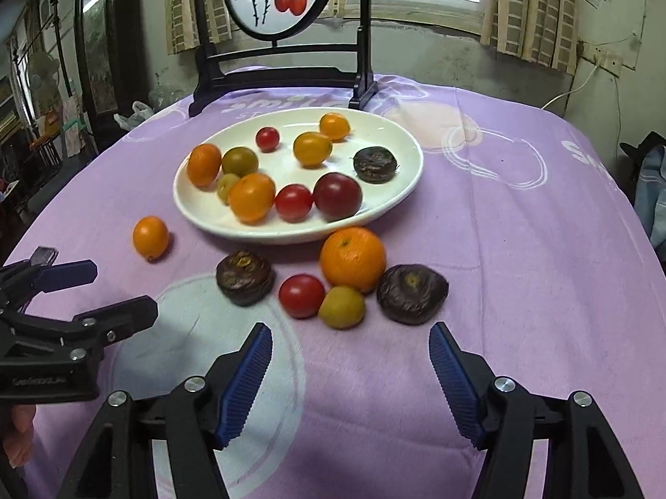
Q1. Suppose the image is mirrored across its horizontal midline. Is the white oval plate at pixel <203, 208> then right or left of centre?
A1. left

Q2. Which is horizontally closer to the right edge of the image, the dark fruit at pixel <410, 292> or the red tomato at pixel <301, 294>?
A2. the dark fruit

Q3. Would the part of the white oval plate at pixel <203, 208> be in the half of this photo touching the neighbouring image if the neighbour went on the right?
A3. no

